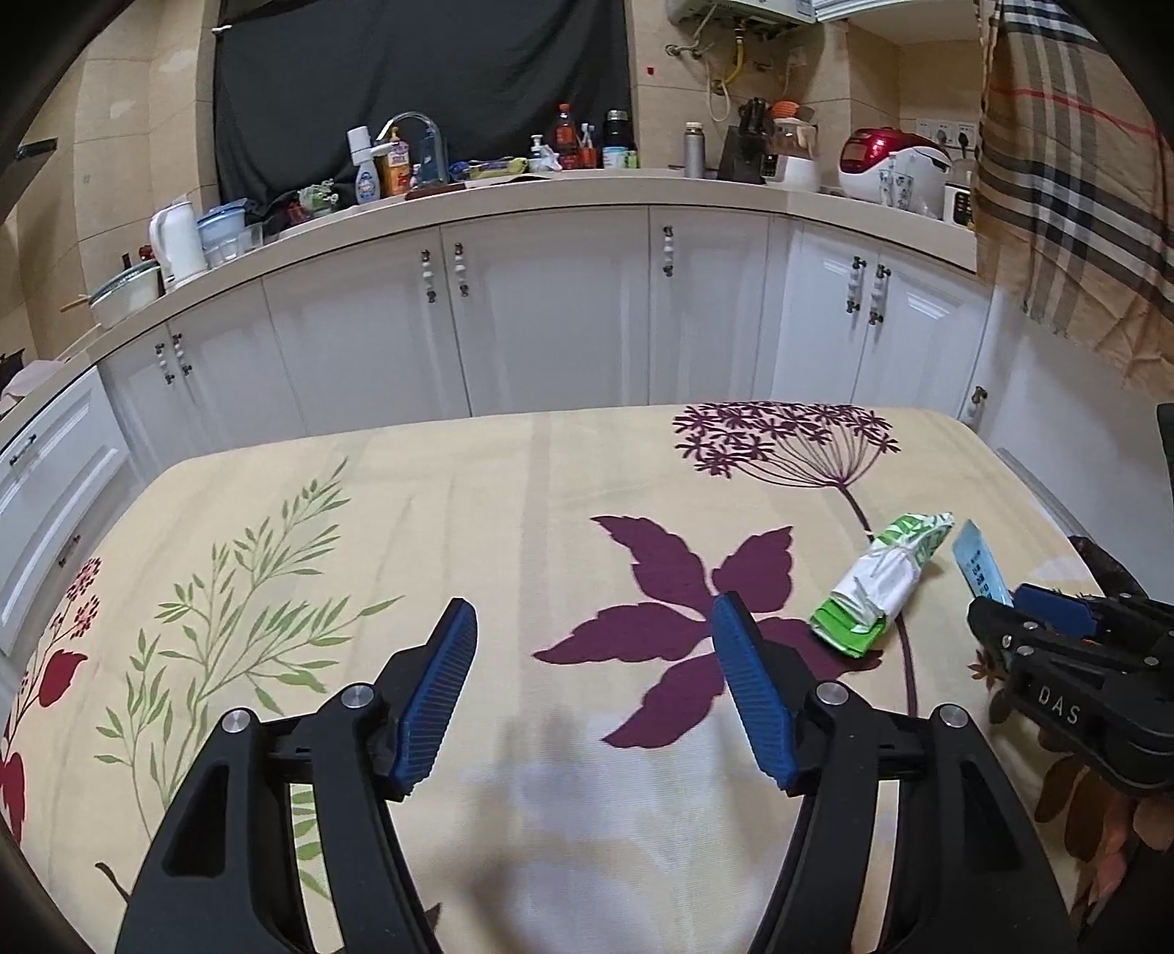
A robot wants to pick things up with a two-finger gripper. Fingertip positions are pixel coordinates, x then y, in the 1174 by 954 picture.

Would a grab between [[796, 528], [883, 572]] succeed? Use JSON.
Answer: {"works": false, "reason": "finger_hits_object"}

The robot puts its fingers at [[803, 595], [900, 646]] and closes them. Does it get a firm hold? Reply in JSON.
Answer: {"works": true}

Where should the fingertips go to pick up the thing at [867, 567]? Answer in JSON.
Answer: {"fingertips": [[839, 553], [925, 616]]}

